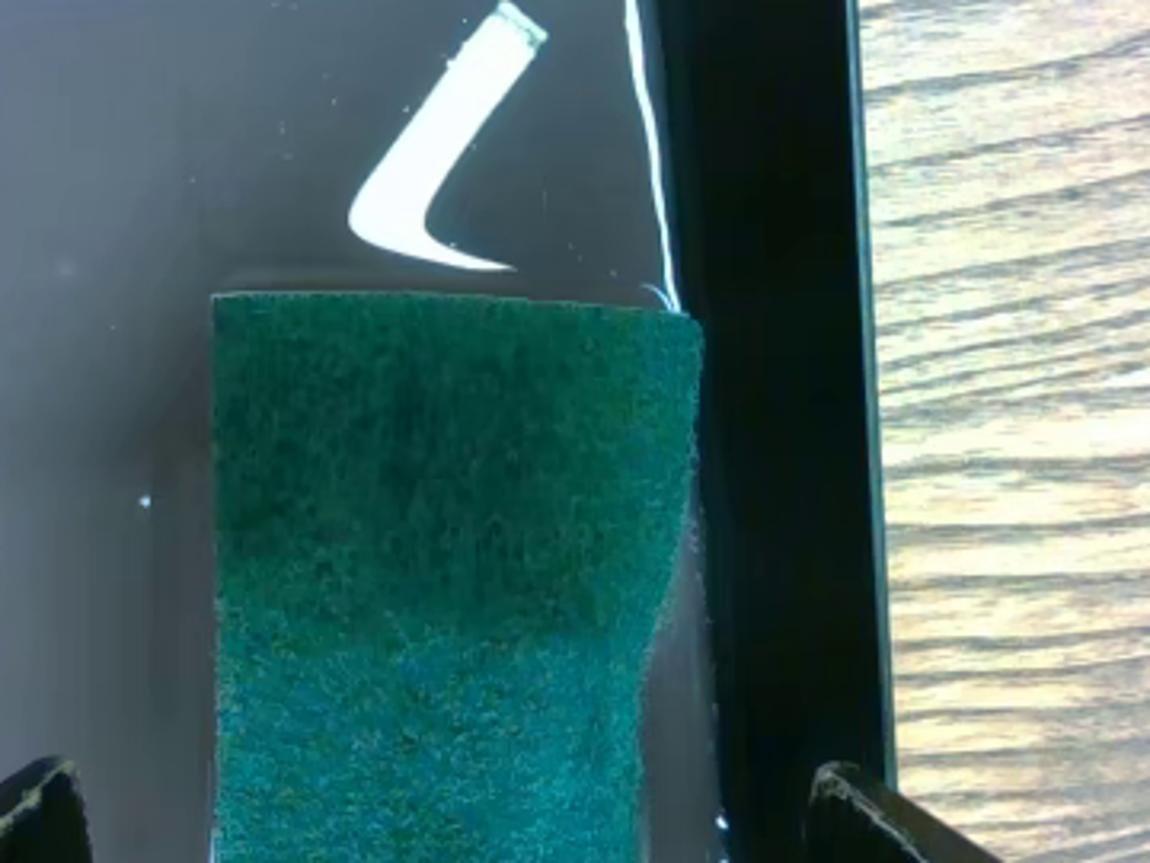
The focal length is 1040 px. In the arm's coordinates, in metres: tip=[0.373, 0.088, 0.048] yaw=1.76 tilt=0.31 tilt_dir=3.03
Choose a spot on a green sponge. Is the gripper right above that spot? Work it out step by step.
Green sponge: at (452, 663)
Where the gripper would land: (420, 708)
Error right in the picture ≈ 0.003 m
Error up in the picture ≈ 0.006 m
Picture right, in the arm's axes = (cos(yaw), sin(yaw)) = (cos(1.76), sin(1.76)) = (-0.188, 0.982)
Picture up, in the arm's axes = (-sin(yaw), cos(yaw)) = (-0.982, -0.188)
Move = error right × picture right + error up × picture up = 0.003 × (-0.188, 0.982) + 0.006 × (-0.982, -0.188) = (-0.006, 0.002) m
Goal = tip + move = (0.373, 0.088) + (-0.006, 0.002) = (0.367, 0.090) m
Distance to move = √((-0.006)² + 0.002²) = 0.006 m
Lined up (within 0.02 m)? 0.006 < 0.02, so yes
